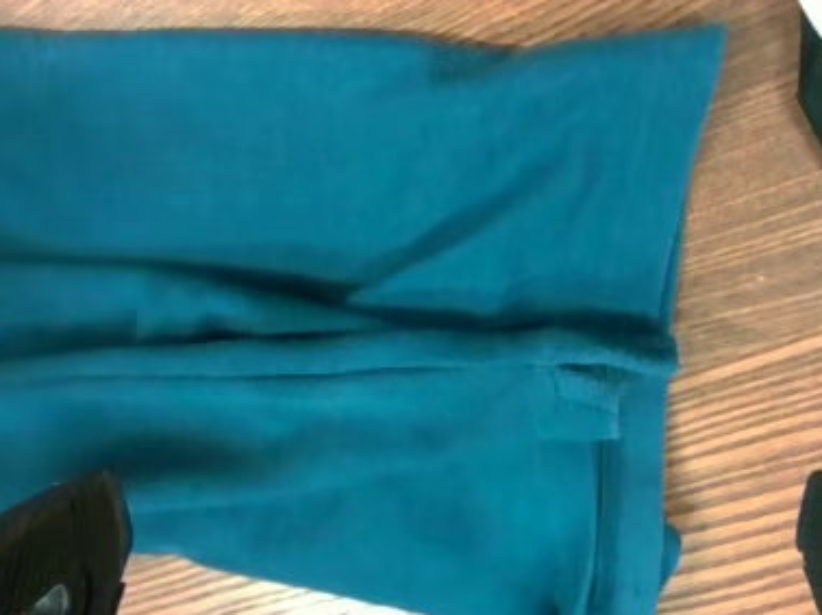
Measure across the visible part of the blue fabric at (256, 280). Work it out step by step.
Actual size ≈ 24.1 cm
Opposite edges: (256, 33), (256, 574)
Size in pixels = 574 − 33 = 541 px
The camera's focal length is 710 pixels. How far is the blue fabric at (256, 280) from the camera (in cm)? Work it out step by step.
Depth = focal length × actual size / size in pixels = 710 × 24.1 / 541 = 31.6 cm
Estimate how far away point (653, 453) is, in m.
0.266
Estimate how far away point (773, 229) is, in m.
0.246
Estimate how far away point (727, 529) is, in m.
0.268
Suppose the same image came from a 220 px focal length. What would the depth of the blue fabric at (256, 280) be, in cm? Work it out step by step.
Depth = focal length × actual size / size in pixels = 220 × 24.1 / 541 = 9.8 cm
